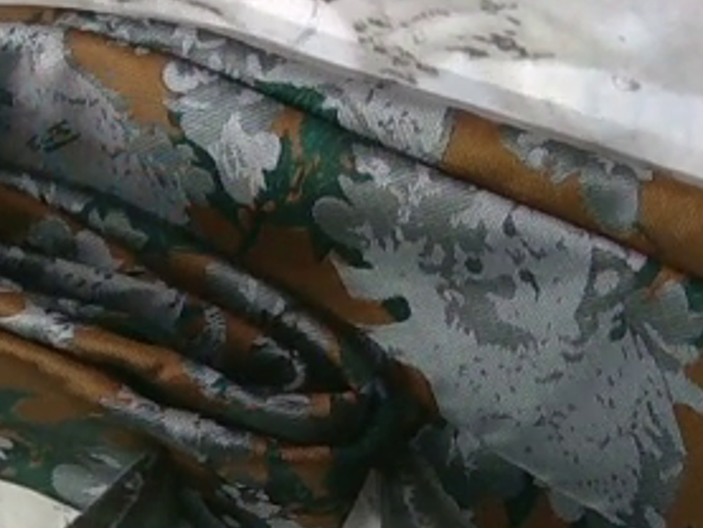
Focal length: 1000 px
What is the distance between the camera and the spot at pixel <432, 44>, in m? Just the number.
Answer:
0.131
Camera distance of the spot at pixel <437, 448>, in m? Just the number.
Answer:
0.136
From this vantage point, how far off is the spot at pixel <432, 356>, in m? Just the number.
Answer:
0.132
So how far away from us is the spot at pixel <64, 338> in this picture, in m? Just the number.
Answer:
0.126
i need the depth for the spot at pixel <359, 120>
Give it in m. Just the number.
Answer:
0.131
